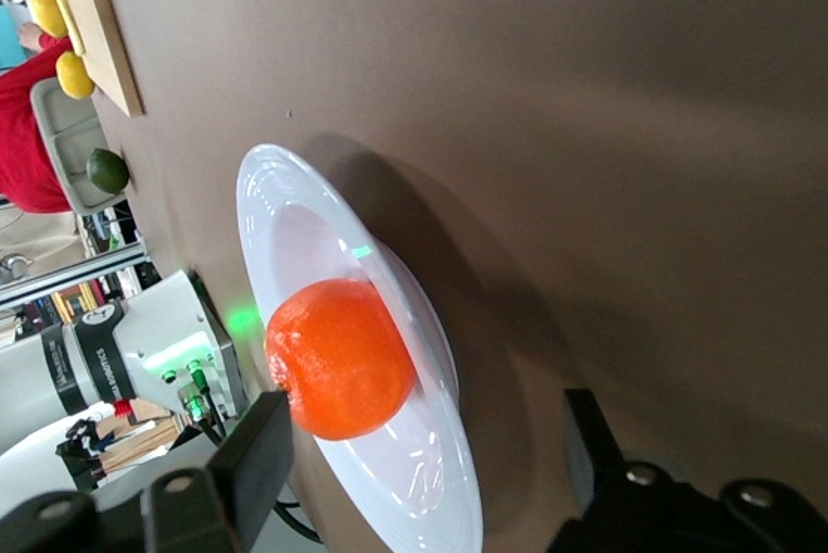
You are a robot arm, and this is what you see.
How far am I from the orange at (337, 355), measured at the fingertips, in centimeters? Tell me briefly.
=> The gap is 8.9 cm.
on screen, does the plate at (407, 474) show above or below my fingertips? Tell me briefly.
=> In the 2D image, the plate at (407, 474) is below the fingertips.
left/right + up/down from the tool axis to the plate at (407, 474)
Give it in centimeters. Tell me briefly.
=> About 1.7 cm left and 9.4 cm down.
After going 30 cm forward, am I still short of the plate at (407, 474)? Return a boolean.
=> False
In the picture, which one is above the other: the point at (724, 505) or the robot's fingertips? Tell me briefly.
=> In the picture, the robot's fingertips are above the point at (724, 505).
